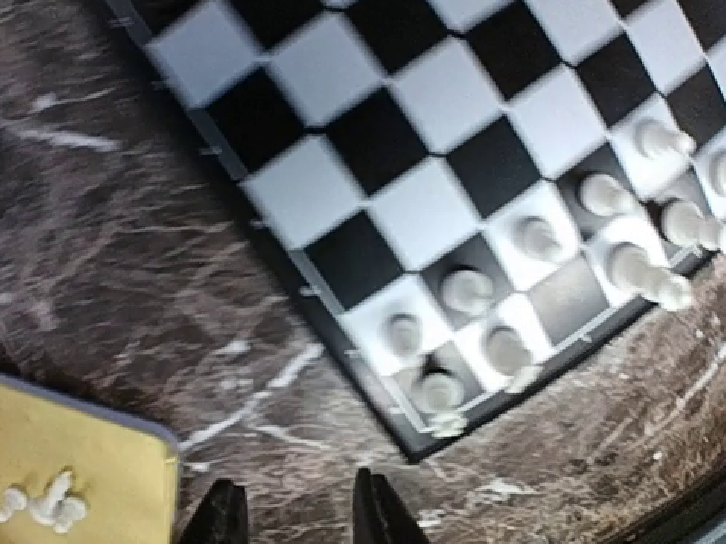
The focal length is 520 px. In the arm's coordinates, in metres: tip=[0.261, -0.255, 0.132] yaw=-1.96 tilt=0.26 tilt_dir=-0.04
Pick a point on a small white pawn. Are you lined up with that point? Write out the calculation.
Small white pawn: at (603, 195)
Where the gripper would land: (323, 311)
Error right in the image: about 0.108 m
Error up in the image: about 0.045 m
Image right, in the arm's axes = (cos(yaw), sin(yaw)) = (cos(-1.96), sin(-1.96)) = (-0.379, -0.925)
Image up, in the arm's axes = (-sin(yaw), cos(yaw)) = (0.925, -0.379)
Move = error right * image right + error up * image up = 0.108 * (-0.379, -0.925) + 0.045 * (0.925, -0.379) = (0.001, -0.117) m
Goal = tip + move = (0.261, -0.255) + (0.001, -0.117) = (0.262, -0.372) m
Distance to move = sqrt(0.001^2 + (-0.117)^2) = 0.117 m
Lined up (within 0.02 m)? 0.117 >= 0.02, so no
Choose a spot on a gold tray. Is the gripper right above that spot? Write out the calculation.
Gold tray: at (32, 433)
Where the gripper would land: (323, 311)
Error right in the image: about -0.158 m
Error up in the image: about -0.084 m
Image right, in the arm's axes = (cos(yaw), sin(yaw)) = (cos(-1.96), sin(-1.96)) = (-0.379, -0.925)
Image up, in the arm's axes = (-sin(yaw), cos(yaw)) = (0.925, -0.379)
Move = error right * image right + error up * image up = -0.158 * (-0.379, -0.925) + (-0.084) * (0.925, -0.379) = (-0.018, 0.178) m
Goal = tip + move = (0.261, -0.255) + (-0.018, 0.178) = (0.243, -0.077) m
Distance to move = sqrt((-0.018)^2 + 0.178^2) = 0.179 m
Lined up (within 0.02 m)? 0.179 >= 0.02, so no
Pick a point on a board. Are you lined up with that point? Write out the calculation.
Board: at (401, 48)
Where the gripper would land: (323, 311)
Error right in the image: about 0.030 m
Error up in the image: about 0.098 m
Image right, in the arm's axes = (cos(yaw), sin(yaw)) = (cos(-1.96), sin(-1.96)) = (-0.379, -0.925)
Image up, in the arm's axes = (-sin(yaw), cos(yaw)) = (0.925, -0.379)
Move = error right * image right + error up * image up = 0.030 * (-0.379, -0.925) + 0.098 * (0.925, -0.379) = (0.079, -0.065) m
Goal = tip + move = (0.261, -0.255) + (0.079, -0.065) = (0.340, -0.320) m
Distance to move = sqrt(0.079^2 + (-0.065)^2) = 0.102 m
Lined up (within 0.02 m)? 0.102 >= 0.02, so no
